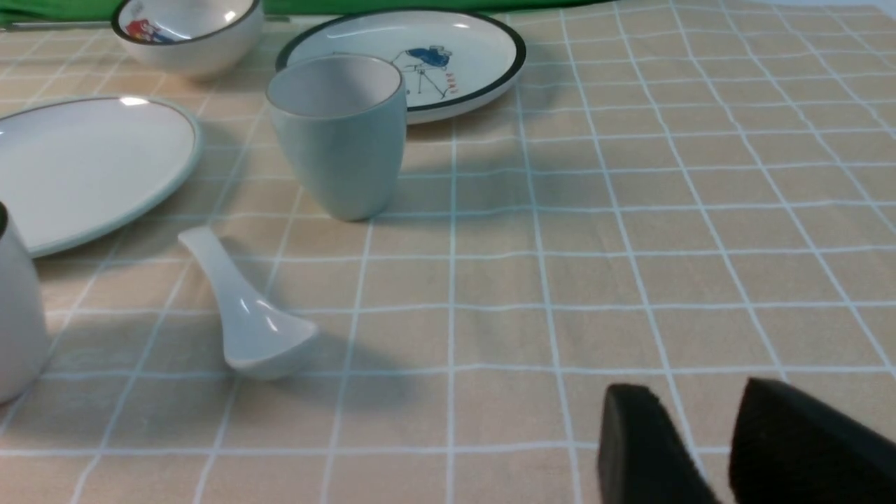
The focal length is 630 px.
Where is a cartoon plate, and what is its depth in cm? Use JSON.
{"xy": [456, 51], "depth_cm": 52.6}
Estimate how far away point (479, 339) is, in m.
0.302
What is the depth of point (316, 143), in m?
0.324
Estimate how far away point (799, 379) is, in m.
0.280
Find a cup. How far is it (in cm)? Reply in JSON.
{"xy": [337, 100], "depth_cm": 37.3}
